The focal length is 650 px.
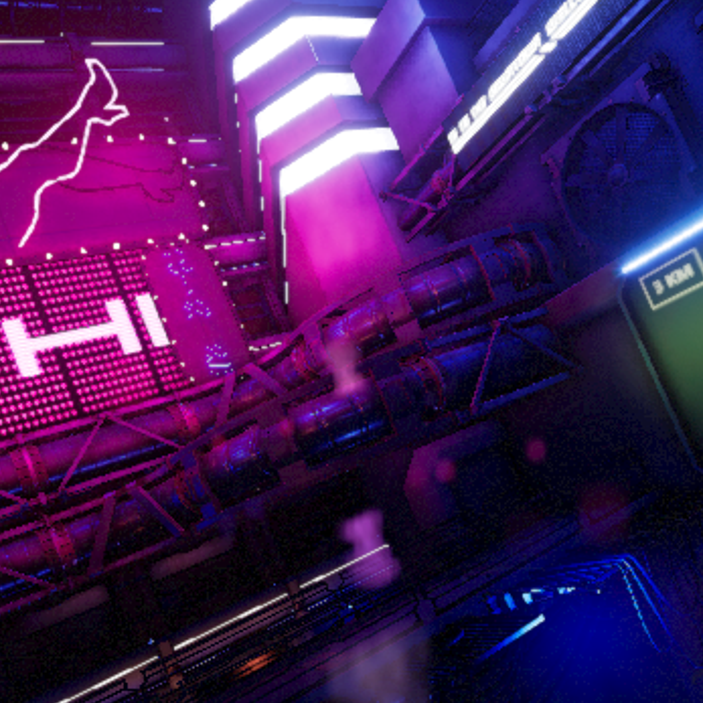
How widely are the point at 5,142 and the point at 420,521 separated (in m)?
19.4

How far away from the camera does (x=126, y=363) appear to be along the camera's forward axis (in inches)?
913

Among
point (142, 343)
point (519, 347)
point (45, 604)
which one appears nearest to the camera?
point (519, 347)

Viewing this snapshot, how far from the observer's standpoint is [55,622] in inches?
814

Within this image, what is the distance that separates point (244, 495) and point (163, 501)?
238 cm

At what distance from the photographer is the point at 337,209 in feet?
85.0

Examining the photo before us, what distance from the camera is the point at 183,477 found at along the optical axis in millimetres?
17408

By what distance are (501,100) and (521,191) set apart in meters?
3.76

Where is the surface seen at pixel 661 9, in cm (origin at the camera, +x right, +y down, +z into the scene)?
(757, -816, 1722)

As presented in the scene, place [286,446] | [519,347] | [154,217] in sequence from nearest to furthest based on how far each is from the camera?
[286,446] → [519,347] → [154,217]

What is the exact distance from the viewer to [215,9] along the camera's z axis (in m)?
28.9

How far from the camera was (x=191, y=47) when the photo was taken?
3008 centimetres

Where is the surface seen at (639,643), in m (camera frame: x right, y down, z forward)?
(8.80, 8.96, 18.67)

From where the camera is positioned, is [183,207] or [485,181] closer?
[485,181]

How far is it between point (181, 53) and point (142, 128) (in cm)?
379

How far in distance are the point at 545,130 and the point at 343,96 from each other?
8887mm

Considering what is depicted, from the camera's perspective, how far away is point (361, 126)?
2691 centimetres

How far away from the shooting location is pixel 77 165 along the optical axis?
82.2ft

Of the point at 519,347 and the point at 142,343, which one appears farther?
the point at 142,343

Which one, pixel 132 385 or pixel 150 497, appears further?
pixel 132 385

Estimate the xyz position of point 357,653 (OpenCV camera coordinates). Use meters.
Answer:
(0.12, 6.46, 13.00)

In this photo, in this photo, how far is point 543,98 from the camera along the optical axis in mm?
19190

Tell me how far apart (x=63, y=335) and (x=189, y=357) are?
4.28 metres
